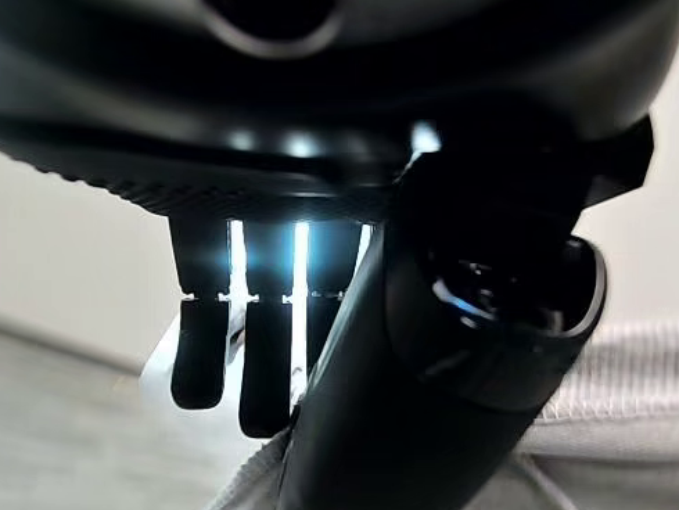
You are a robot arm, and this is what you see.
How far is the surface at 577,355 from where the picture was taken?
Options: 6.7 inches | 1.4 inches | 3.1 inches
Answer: 3.1 inches
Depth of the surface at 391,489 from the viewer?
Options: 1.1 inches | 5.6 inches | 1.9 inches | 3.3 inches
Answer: 3.3 inches
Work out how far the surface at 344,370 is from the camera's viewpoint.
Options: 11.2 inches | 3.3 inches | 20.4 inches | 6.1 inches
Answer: 3.3 inches
